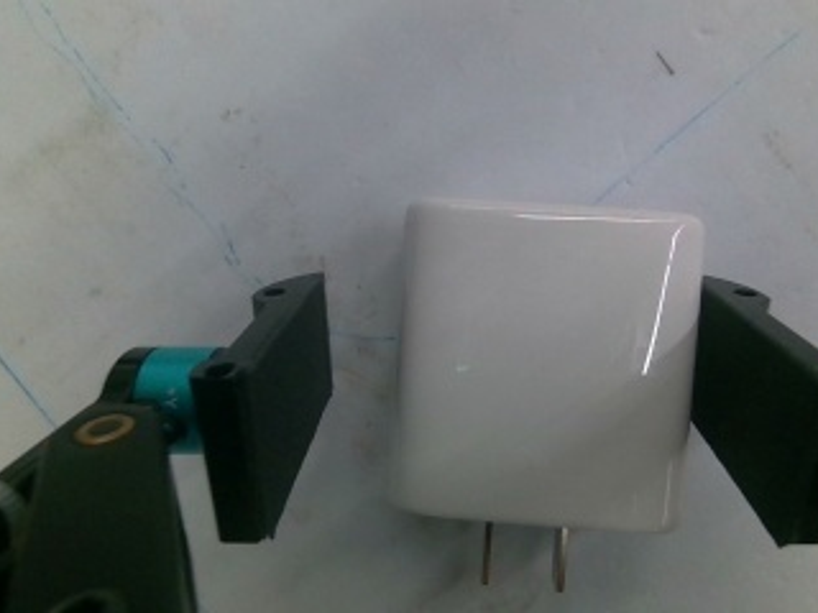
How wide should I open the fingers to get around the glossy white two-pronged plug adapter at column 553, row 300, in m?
0.041 m
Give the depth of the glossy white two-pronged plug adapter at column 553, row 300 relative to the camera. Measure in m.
0.083 m
